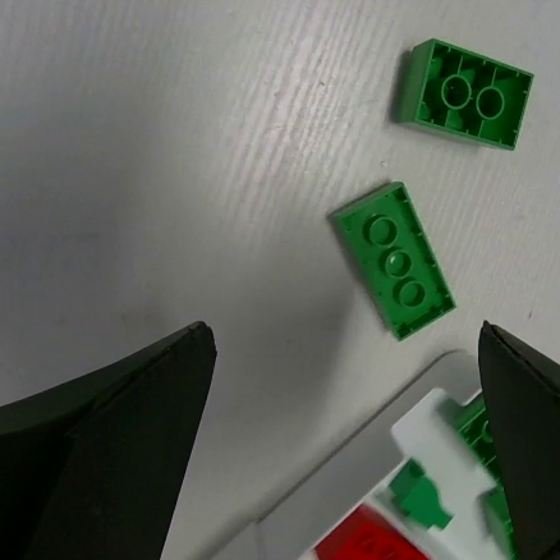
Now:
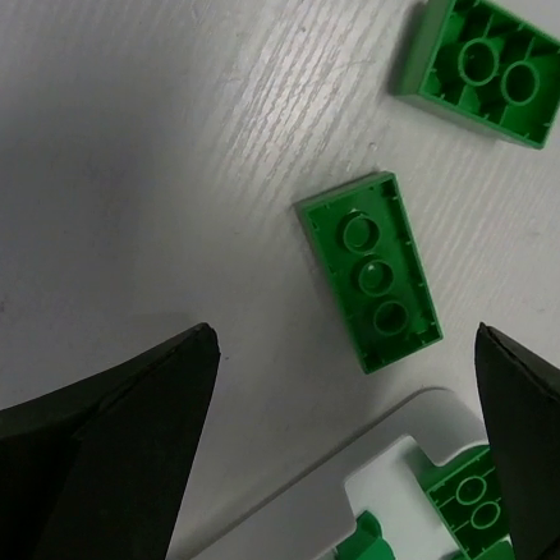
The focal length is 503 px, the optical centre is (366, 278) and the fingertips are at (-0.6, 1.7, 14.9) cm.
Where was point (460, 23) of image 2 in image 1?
[439, 64]
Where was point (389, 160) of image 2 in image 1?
[397, 172]
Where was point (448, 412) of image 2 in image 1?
[468, 368]
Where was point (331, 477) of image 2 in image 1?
[381, 427]
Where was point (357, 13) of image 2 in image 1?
[360, 66]
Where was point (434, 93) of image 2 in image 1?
[425, 119]
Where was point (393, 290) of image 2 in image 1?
[412, 273]
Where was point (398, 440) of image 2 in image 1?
[431, 392]
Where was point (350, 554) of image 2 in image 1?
[403, 491]
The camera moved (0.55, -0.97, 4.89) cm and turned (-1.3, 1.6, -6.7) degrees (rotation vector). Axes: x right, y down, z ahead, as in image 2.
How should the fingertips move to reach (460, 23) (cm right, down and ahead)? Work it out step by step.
Same point in image 1: (439, 64)
Lens distortion: small
Without the rotation = (439, 64) rotated by (1.3, -1.6, 6.7) degrees = (451, 61)
Shift in y = 61 - 23 = 38 px
Pixels from centre = 61 - 278 = -217 px
Depth = (focal length * move down - pixels from centre * move ahead) / shift = (503 * (-0.97) - (-217) * 4.89) / 38 = (-487.91 - (-1061.13)) / 38 = 573.22 / 38 = 15.1 cm
Right of the camera = (x - centre x) * depth / focal length = (460 - 366) * 15.1 / 503 = 2.8 cm
Down from the camera = (y - centre y) * depth / focal length = (23 - 278) * 15.1 / 503 = -7.7 cm
From the fingertips = (right, down, depth) - fingertips = (2.8, -7.7, 15.1) - (-0.6, 1.7, 14.9) = (3.4, -9.4, 0.2) cm
If I closed now, would that point be between the fingertips? no
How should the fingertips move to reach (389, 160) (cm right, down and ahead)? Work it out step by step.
Same point in image 1: (397, 172)
Lens distortion: small
Without the rotation = (397, 172) rotated by (1.3, -1.6, 6.7) degrees = (396, 164)
Shift in x = 396 - 389 = 7 px, too small to triangulate
Depth: about 17.0 cm
Right of the camera = (x - centre x) * depth / focal length = (389 - 366) * 17.0 / 503 = 0.8 cm
Down from the camera = (y - centre y) * depth / focal length = (160 - 278) * 17.0 / 503 = -4.0 cm
From the fingertips = (right, down, depth) - fingertips = (0.8, -4.0, 17.0) - (-0.6, 1.7, 14.9) = (1.4, -5.7, 2.1) cm
If I closed now, would that point be between the fingertips? no
